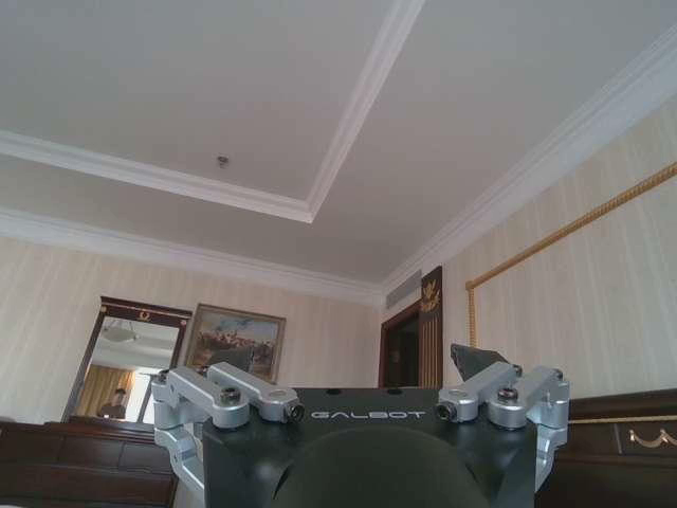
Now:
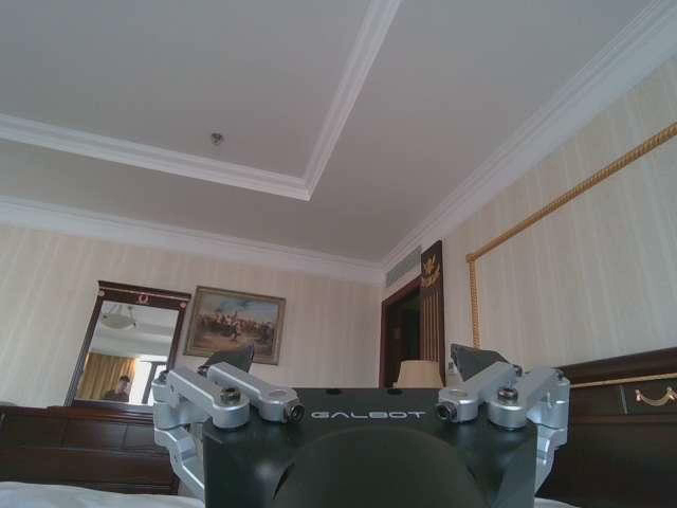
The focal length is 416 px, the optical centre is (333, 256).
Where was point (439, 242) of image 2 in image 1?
[439, 268]
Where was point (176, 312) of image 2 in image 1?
[176, 329]
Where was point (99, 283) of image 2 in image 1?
[102, 298]
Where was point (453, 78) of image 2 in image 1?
[454, 113]
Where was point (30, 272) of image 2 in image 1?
[33, 286]
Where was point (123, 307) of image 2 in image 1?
[124, 322]
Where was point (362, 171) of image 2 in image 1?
[364, 197]
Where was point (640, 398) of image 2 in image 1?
[634, 438]
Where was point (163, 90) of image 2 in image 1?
[172, 115]
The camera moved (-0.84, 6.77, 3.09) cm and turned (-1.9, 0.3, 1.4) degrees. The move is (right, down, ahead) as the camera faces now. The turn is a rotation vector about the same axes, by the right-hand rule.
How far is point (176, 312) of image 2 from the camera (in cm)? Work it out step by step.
In image 1: (176, 329)
Lens distortion: small
Corrected for the turn = (176, 329) rotated by (1.9, -0.3, -1.4) degrees = (176, 319)
Disparity in y = 319 - 312 = 7 px, too small to triangulate
Estimated depth ≈ 348.3 cm
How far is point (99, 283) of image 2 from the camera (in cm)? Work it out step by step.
In image 1: (102, 298)
Lens distortion: small
Corrected for the turn = (102, 298) rotated by (1.9, -0.3, -1.4) degrees = (101, 290)
Disparity in y = 290 - 283 = 7 px, too small to triangulate
Estimated depth ≈ 332.6 cm
